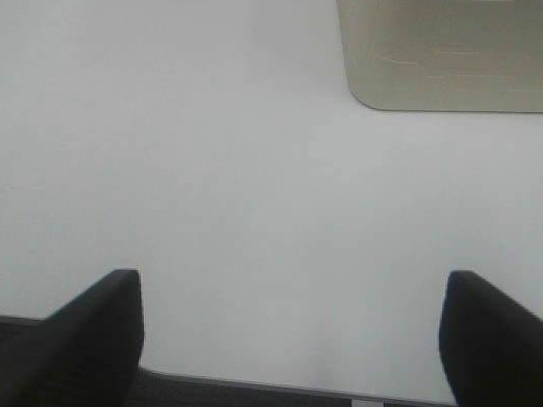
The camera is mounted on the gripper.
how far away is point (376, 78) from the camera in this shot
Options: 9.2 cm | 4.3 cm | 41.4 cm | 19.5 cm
41.4 cm
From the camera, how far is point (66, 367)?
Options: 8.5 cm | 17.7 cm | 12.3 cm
8.5 cm
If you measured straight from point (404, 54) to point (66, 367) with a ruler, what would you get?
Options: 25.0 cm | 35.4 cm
35.4 cm
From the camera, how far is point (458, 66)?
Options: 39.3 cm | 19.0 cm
39.3 cm
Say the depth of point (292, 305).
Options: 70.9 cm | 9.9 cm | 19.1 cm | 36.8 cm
36.8 cm
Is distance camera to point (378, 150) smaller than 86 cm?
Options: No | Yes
Yes
